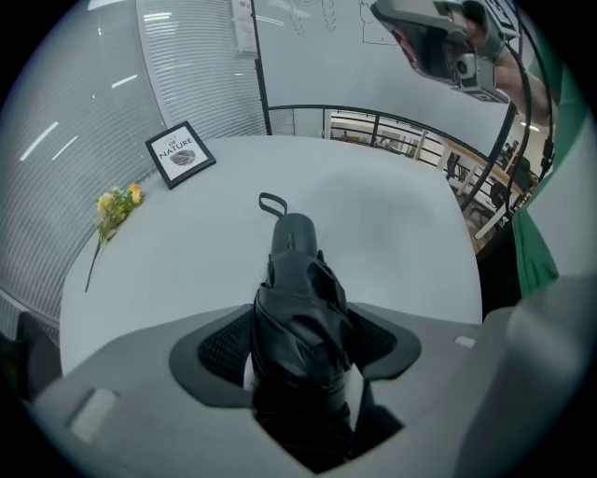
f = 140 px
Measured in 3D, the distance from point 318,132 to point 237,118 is 1344 mm.
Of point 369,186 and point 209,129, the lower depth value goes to point 369,186.
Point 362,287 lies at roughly 133 mm from the camera.
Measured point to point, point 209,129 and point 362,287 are 961 mm apart.
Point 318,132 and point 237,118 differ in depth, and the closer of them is point 237,118.
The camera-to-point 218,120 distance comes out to 604 mm.
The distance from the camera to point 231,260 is 158 mm.
